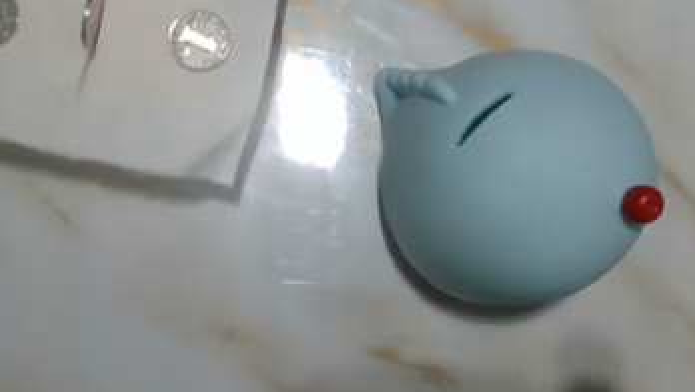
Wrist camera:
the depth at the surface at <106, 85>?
37.4 centimetres

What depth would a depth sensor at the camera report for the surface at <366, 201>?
42.4 centimetres

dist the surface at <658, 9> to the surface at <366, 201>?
16.7 centimetres

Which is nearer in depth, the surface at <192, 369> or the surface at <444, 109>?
The surface at <444, 109>

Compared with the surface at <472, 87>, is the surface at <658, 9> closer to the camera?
No

